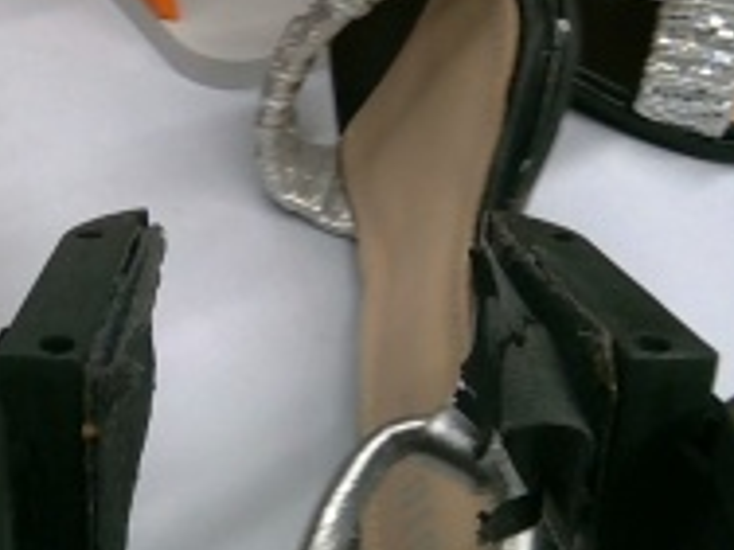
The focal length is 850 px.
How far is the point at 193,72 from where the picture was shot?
28.1cm

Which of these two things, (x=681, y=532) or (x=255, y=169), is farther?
(x=255, y=169)

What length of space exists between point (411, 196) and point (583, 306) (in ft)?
0.45

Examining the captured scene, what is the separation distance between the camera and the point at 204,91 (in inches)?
11.12

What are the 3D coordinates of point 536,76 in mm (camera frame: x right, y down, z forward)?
(37, -44, 193)

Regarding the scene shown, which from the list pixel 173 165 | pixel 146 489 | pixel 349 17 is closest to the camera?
pixel 146 489

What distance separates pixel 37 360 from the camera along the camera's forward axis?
0.07m

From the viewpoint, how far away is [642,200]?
11.84 inches

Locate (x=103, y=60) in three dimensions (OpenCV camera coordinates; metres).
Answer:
(-0.091, -0.074, 0.281)

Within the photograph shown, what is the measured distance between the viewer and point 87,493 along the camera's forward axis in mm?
72

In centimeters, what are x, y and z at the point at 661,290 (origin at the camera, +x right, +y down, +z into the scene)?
(8.8, 0.4, 27.3)

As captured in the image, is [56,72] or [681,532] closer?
[681,532]

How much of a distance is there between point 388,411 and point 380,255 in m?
0.05

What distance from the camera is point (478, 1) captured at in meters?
0.21

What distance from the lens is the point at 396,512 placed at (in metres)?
0.17

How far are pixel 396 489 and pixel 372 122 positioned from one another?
0.11 metres

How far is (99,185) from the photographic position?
24.1 centimetres

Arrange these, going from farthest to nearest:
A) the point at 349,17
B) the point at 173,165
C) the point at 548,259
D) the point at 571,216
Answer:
the point at 571,216 → the point at 173,165 → the point at 349,17 → the point at 548,259

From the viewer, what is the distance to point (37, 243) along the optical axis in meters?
0.22

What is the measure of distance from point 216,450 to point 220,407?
0.01m

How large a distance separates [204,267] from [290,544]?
0.08m

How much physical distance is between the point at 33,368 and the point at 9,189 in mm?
181

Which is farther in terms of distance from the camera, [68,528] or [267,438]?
[267,438]
